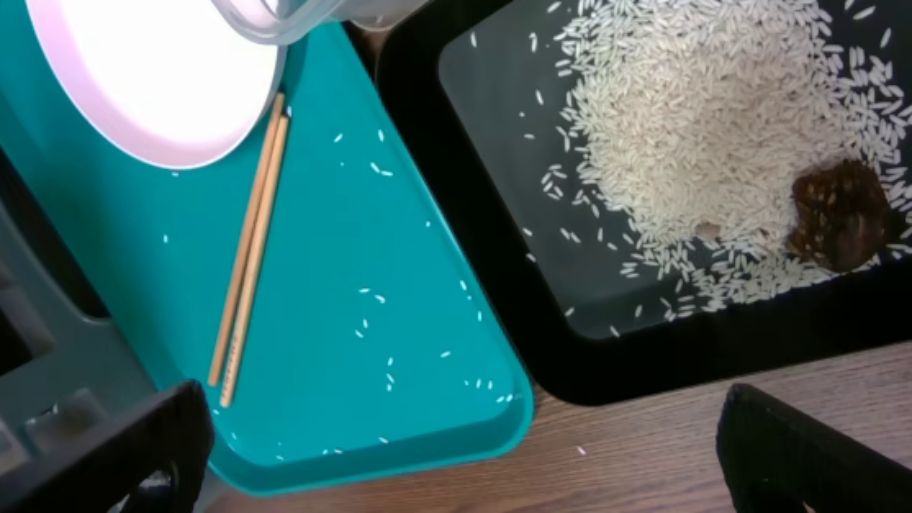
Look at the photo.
Sideways distance, fingertips to the teal tray at pixel (315, 430) in cm?
Answer:
Left: 10.6 centimeters.
How far apart are the jaw tips and the chopstick at pixel (279, 97) in cm?
Answer:
Roughly 24.0 centimeters.
Is the black tray at pixel (898, 302) rightward of where the gripper currently is? (yes/no)
Answer:
Yes.
how far ahead of the gripper tips is the black tray at pixel (898, 302) along its axis
Measure in cm.
Answer:
Roughly 10.5 centimeters.
